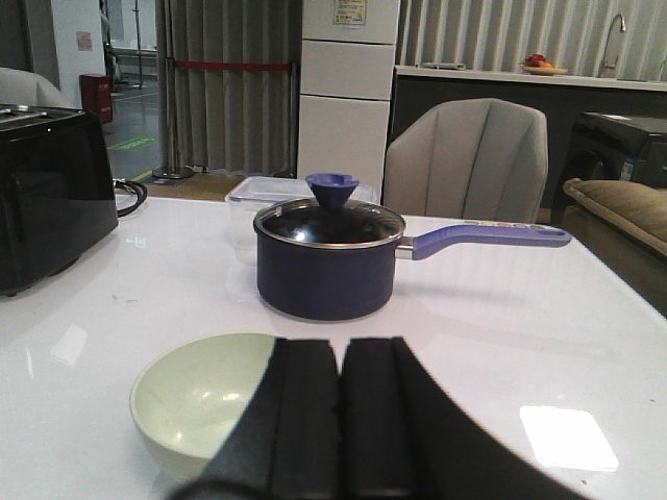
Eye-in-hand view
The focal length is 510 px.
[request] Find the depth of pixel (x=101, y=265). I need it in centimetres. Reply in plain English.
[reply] Measured from the camera, pixel (x=101, y=265) is 65.7cm away.
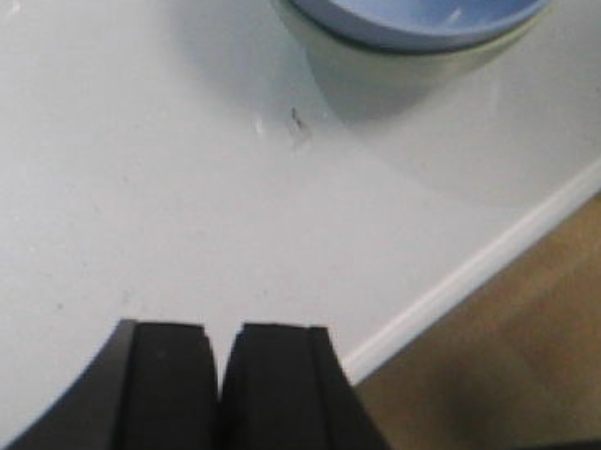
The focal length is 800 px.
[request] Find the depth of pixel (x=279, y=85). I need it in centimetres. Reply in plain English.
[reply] Measured from the camera, pixel (x=279, y=85) is 36.8cm away.
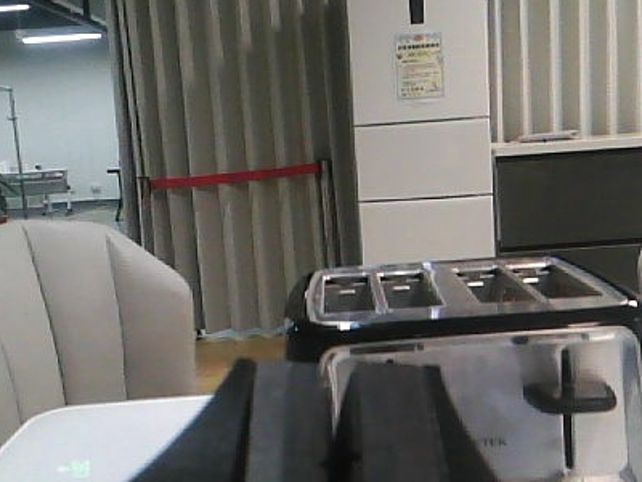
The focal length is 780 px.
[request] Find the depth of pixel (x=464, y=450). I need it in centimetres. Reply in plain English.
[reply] Measured from the camera, pixel (x=464, y=450) is 9.5cm away.
